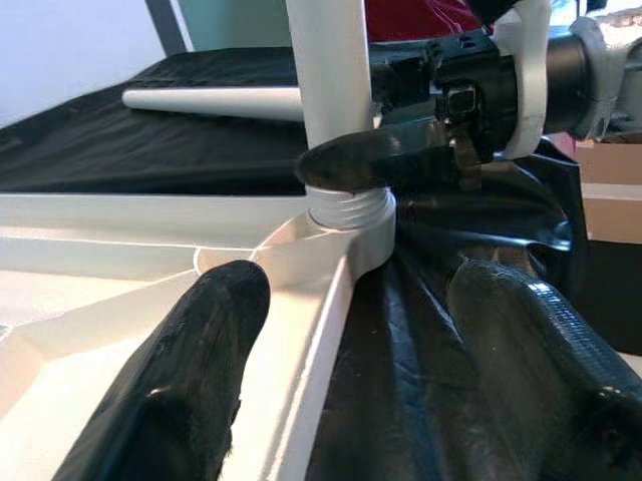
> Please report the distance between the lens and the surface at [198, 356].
~6.4 cm.
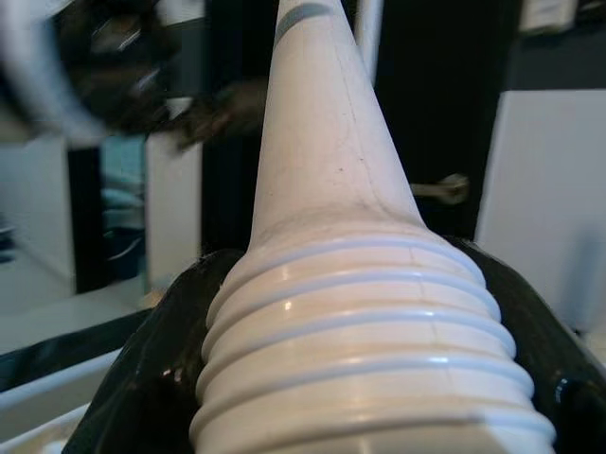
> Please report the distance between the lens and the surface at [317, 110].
~7.7 cm.
